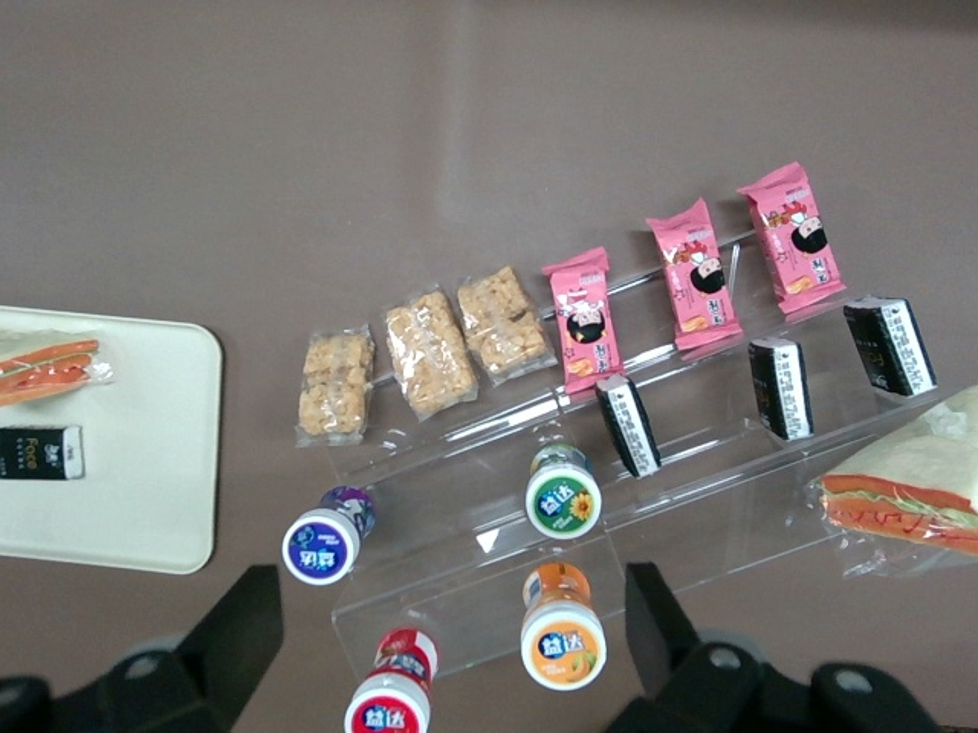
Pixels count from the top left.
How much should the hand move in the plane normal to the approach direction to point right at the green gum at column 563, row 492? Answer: 58 millimeters to the right, 74 millimeters down
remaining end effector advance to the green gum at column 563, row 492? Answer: about 272 millimeters
